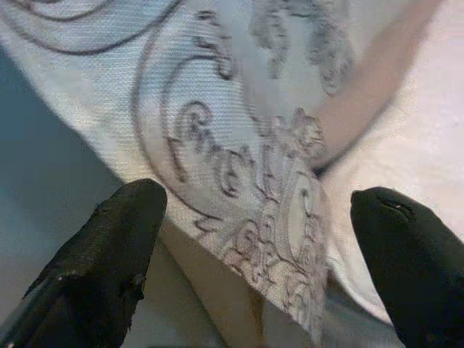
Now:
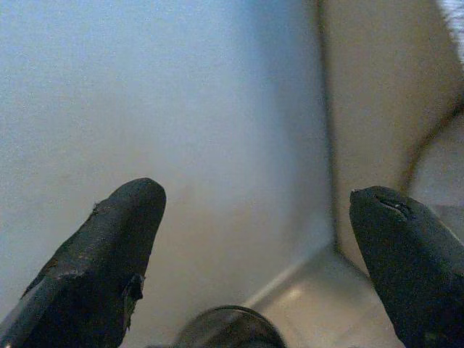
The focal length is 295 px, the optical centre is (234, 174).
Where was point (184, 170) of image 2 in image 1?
out of view
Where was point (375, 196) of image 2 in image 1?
on the gripper
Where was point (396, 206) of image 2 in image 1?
on the gripper
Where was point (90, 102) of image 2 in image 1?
out of view
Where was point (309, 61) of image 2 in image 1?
hidden
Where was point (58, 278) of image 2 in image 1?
on the gripper
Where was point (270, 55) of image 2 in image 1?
hidden
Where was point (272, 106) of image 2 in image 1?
hidden
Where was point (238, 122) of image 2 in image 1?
hidden
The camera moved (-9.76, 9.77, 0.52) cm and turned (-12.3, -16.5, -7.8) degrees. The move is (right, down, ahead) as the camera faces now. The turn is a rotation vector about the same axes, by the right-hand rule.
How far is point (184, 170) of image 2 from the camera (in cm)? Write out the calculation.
In image 1: out of view, so can't triangulate
Depth ≈ 41.0 cm
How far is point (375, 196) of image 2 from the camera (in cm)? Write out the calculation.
In image 1: it moves with the camera, so can't triangulate
Depth ≈ 9.1 cm
